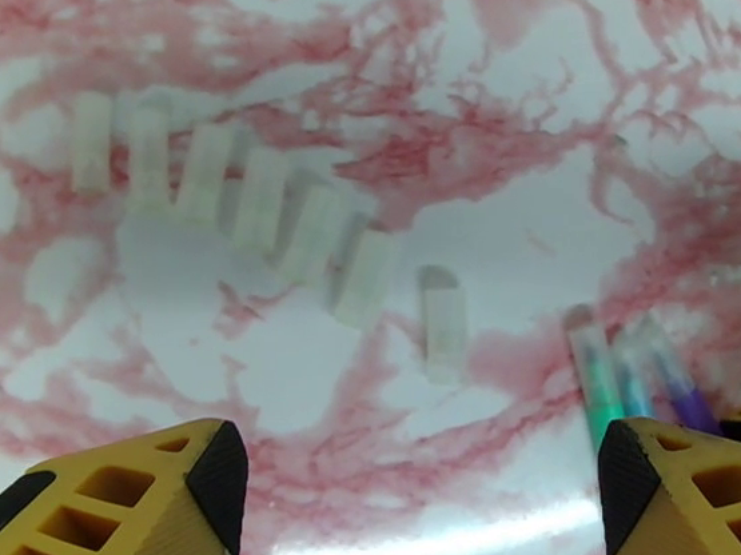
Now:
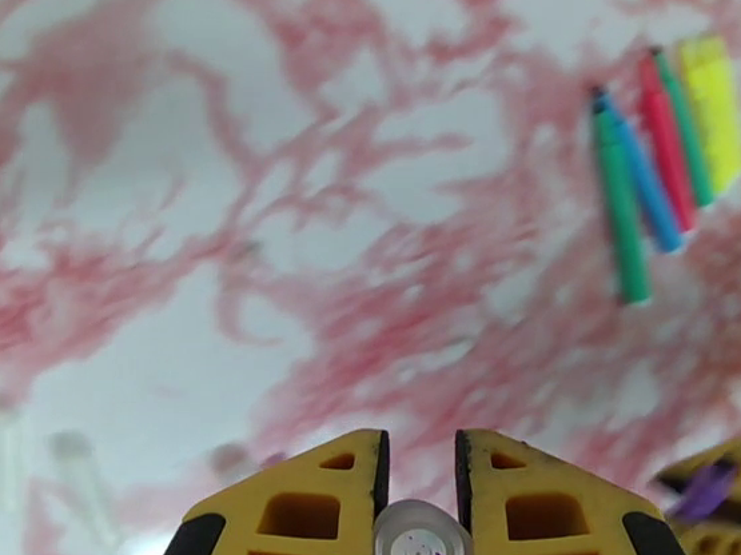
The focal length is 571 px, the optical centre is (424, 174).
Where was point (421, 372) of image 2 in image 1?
[723, 281]
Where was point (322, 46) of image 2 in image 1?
[663, 9]
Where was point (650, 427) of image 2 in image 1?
out of view
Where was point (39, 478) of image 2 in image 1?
[393, 309]
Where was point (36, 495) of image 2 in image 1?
[378, 329]
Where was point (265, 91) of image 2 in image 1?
[628, 30]
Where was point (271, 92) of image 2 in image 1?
[633, 32]
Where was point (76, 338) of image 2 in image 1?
[471, 180]
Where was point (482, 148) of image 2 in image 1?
out of view
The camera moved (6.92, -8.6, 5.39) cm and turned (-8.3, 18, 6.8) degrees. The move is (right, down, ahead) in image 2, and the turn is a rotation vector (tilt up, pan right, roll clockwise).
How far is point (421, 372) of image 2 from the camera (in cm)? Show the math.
In image 1: (723, 281)
Lens distortion: too large to triangulate
Estimated depth ≈ 23.9 cm
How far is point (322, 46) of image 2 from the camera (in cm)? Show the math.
In image 1: (663, 9)
Lens distortion: too large to triangulate
Estimated depth ≈ 23.2 cm
